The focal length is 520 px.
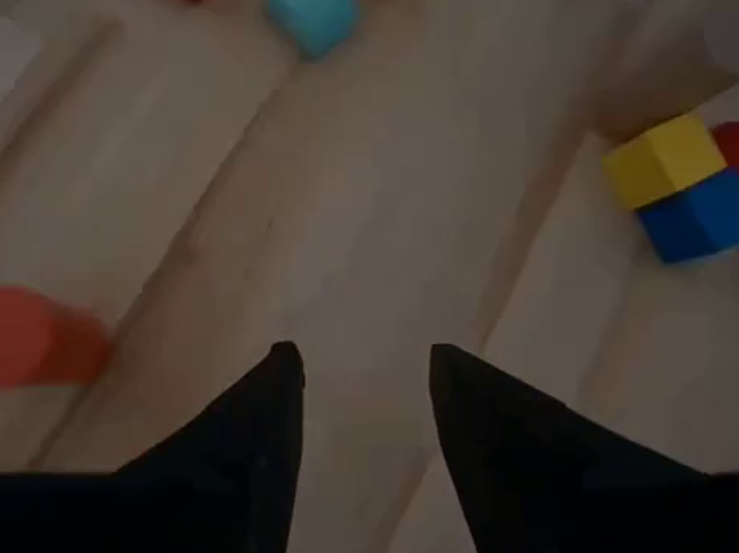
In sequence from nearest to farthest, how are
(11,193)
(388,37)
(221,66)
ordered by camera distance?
(11,193), (221,66), (388,37)

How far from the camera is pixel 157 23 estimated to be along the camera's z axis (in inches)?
8.79

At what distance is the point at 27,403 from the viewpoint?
18.6cm

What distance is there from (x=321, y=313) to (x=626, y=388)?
5.68 inches

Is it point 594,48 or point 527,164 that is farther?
point 594,48

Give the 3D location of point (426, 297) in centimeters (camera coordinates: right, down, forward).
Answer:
(2.5, 0.9, 23.0)

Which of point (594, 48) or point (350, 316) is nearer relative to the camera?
point (350, 316)

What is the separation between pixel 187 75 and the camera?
0.222 metres

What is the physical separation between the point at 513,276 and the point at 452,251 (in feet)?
0.101

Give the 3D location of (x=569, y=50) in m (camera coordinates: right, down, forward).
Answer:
(0.100, -0.115, 0.271)

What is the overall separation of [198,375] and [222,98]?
0.121m

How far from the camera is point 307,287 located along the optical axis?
8.61 inches

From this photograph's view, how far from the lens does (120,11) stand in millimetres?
220

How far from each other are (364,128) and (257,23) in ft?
0.228

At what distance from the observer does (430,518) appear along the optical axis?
0.214 meters

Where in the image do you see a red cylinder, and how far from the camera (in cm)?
[11,338], 13.5 cm

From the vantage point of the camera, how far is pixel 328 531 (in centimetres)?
20.4

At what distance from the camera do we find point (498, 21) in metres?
0.264
